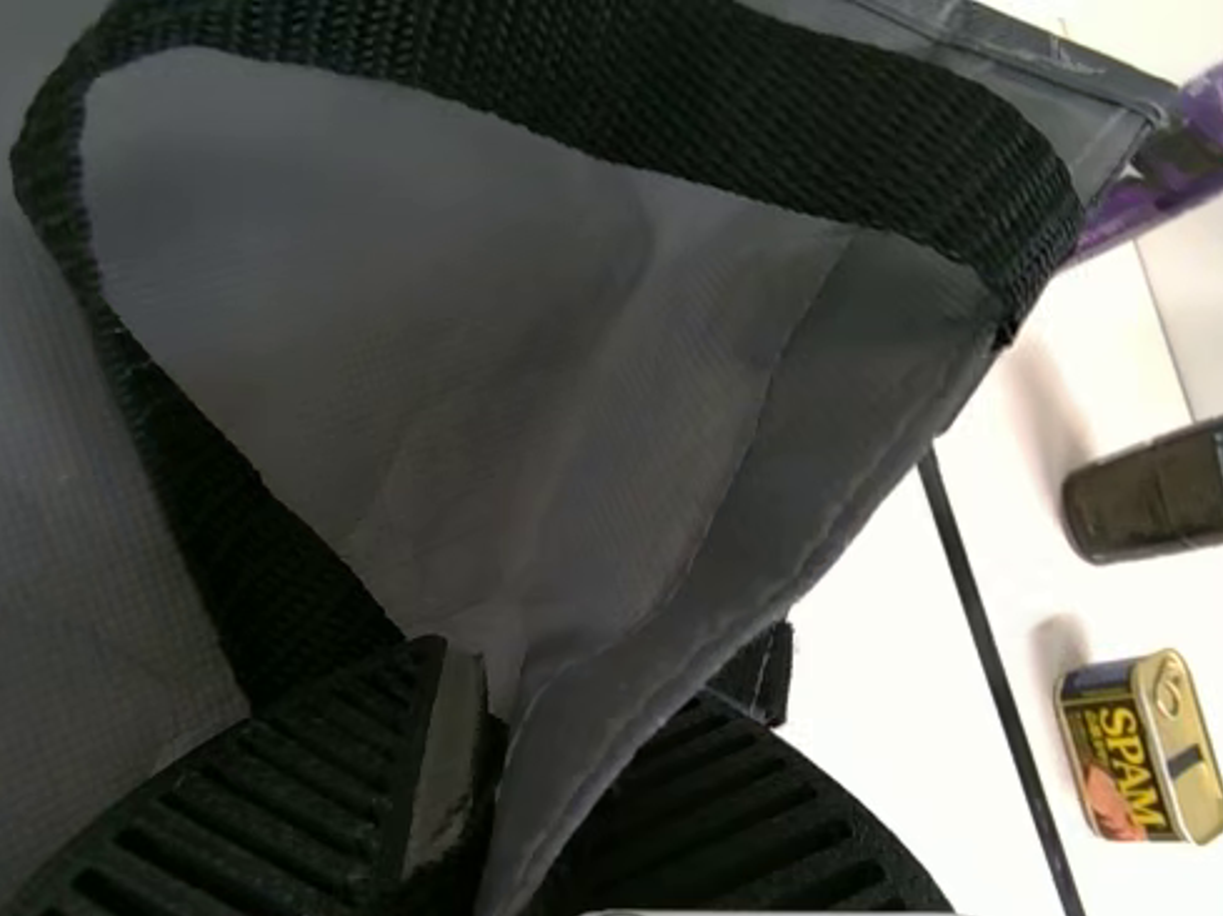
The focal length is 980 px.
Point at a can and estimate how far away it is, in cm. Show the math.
Pixel: (1136, 737)
Endpoints: (1114, 660), (1165, 838)
Size in pixels = sqrt((1165 - 1114)**2 + (838 - 660)**2) = 185 px
True size ~ 9.2 cm
Depth = focal length * true size / size in pixels = 980 * 9.2 / 185 = 48.7 cm
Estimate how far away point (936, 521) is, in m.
0.497
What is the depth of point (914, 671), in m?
0.464
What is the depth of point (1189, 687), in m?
0.505
